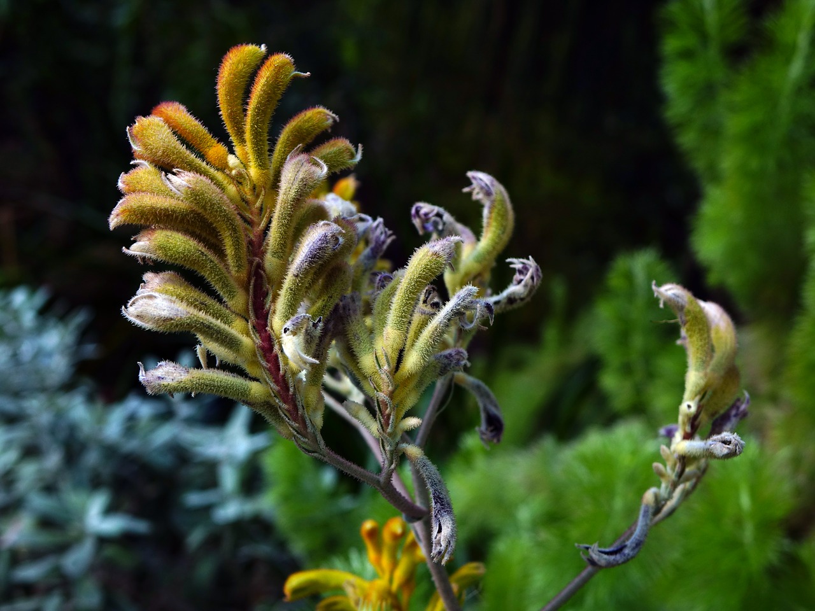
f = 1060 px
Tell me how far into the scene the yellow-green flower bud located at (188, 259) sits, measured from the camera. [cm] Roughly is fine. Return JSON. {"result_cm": 24}
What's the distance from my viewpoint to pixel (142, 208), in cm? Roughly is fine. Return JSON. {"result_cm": 23}
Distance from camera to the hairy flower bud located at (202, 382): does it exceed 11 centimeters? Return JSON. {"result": true}
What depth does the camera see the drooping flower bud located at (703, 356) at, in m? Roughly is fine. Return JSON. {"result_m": 0.27}
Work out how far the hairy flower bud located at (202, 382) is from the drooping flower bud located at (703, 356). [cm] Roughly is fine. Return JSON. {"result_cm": 13}
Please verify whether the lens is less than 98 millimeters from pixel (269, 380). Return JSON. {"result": false}
